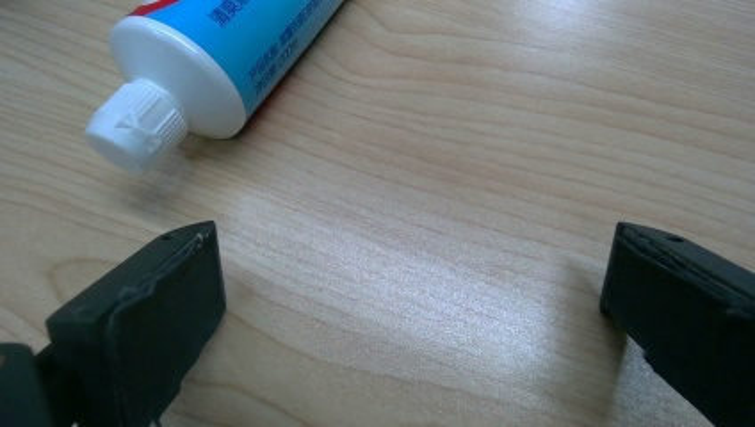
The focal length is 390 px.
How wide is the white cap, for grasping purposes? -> Close to 2.1cm.
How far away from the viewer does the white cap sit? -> I'd estimate 9.0cm.
